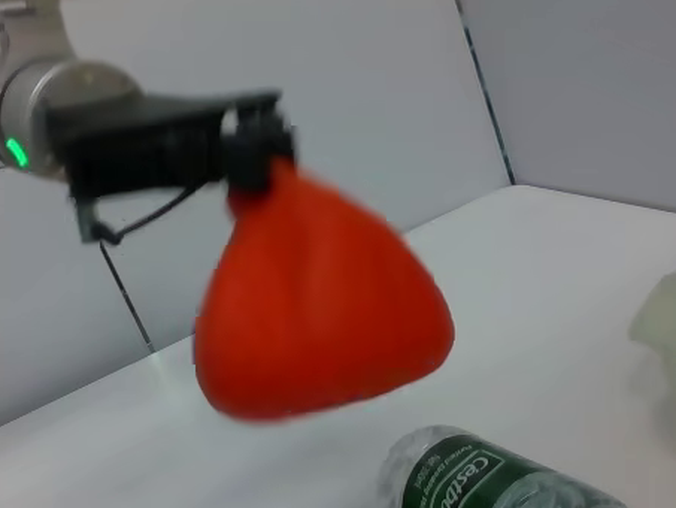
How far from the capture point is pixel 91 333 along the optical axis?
2.698ft

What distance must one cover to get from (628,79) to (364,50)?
255mm

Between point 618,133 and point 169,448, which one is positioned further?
point 618,133

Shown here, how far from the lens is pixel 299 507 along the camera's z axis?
50.5 centimetres

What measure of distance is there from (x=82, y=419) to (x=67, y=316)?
0.110 metres

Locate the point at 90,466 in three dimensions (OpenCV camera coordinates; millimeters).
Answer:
(-181, 156, 651)

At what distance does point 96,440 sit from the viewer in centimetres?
69.5

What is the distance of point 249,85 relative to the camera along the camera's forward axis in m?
0.824

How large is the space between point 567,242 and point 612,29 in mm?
164

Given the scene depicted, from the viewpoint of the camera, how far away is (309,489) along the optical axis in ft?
1.706

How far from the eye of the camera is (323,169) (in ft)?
2.845

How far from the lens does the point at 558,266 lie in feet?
2.283

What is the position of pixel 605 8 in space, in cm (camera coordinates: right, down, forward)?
(19.4, -17.8, 68.1)

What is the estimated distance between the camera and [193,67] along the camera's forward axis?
2.640 ft

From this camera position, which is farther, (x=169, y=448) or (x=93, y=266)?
(x=93, y=266)

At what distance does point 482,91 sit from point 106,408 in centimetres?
46.6

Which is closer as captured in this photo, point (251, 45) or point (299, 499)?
point (299, 499)

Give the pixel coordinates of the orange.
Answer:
[321, 310]
